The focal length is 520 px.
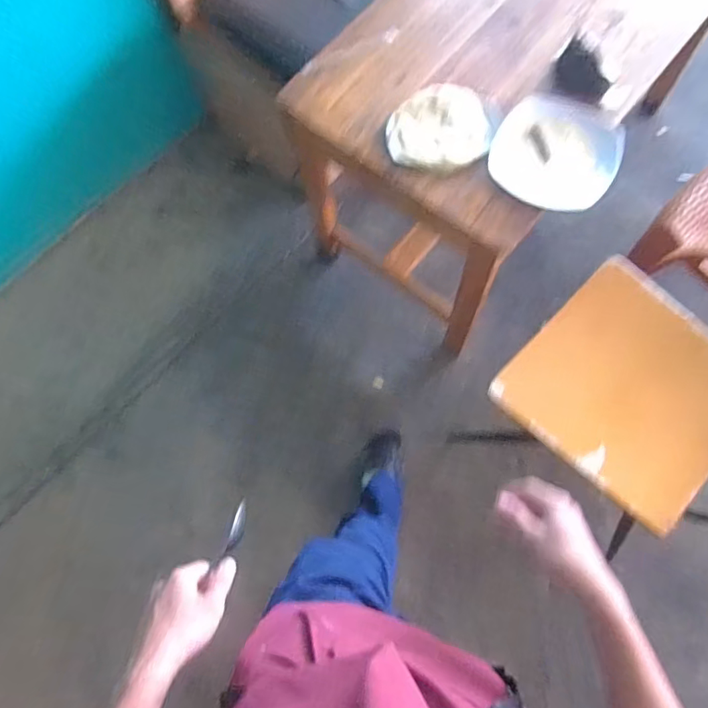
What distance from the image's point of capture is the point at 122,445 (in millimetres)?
1538

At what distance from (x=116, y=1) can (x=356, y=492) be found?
153.7cm

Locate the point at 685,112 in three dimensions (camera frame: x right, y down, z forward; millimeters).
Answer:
(1167, -843, 1836)

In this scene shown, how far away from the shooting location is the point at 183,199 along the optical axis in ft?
5.97

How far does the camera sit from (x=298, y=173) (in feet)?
5.59

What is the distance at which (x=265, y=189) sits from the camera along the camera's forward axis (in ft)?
5.80

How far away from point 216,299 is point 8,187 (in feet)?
2.17

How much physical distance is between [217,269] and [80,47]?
0.69 meters

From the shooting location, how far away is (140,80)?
1733 mm

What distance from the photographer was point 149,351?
1.63 meters

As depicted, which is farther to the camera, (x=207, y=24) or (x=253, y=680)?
(x=207, y=24)

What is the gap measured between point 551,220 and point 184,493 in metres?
1.43

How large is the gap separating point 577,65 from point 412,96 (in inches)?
13.37

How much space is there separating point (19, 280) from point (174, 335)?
548 mm

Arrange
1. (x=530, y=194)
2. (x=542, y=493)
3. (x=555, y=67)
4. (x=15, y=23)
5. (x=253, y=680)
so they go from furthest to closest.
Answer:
(x=15, y=23)
(x=555, y=67)
(x=530, y=194)
(x=542, y=493)
(x=253, y=680)

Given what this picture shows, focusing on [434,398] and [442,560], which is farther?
[434,398]

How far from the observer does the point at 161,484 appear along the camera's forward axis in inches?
59.28

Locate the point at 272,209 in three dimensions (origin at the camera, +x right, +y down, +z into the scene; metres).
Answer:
(-0.263, -0.463, 1.756)

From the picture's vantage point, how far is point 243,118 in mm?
1731

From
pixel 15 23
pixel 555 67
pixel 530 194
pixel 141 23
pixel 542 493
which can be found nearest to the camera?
pixel 542 493

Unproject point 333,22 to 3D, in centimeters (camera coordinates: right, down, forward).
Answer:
(-5.1, -91.1, 152.4)

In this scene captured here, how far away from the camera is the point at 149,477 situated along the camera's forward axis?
1509mm
